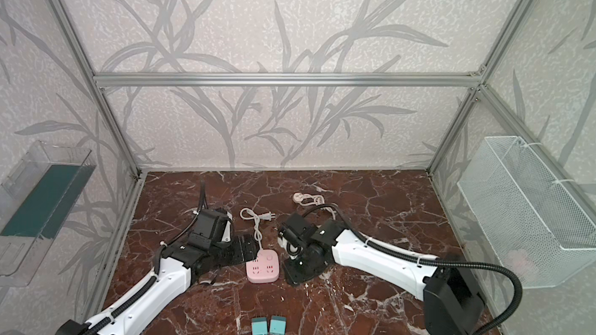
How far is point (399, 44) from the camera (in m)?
0.914
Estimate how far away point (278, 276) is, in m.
0.943
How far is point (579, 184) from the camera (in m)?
0.692
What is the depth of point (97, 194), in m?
1.033
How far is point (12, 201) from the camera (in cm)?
68.9
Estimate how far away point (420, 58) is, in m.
0.947
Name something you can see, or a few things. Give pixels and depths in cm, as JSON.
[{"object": "white wire mesh basket", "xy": [547, 248], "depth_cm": 62.5}]
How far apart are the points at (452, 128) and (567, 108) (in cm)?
39.5
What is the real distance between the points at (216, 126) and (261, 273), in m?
0.549
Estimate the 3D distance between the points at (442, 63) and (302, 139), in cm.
50.4
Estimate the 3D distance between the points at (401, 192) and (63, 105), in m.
1.141
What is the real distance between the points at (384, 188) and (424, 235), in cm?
22.6
